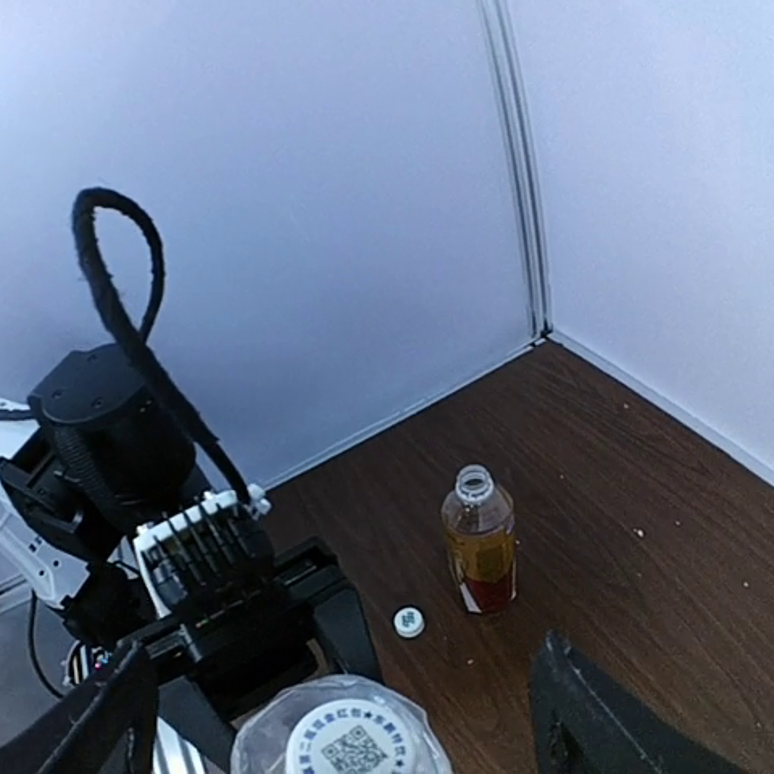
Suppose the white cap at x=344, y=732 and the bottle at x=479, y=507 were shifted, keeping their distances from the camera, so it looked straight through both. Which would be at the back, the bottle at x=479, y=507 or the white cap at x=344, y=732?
The bottle
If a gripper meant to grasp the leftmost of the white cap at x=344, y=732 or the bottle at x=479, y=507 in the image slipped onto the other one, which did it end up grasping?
The bottle
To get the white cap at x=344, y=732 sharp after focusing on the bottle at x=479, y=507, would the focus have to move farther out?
No
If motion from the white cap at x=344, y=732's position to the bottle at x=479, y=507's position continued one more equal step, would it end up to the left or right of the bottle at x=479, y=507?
Right
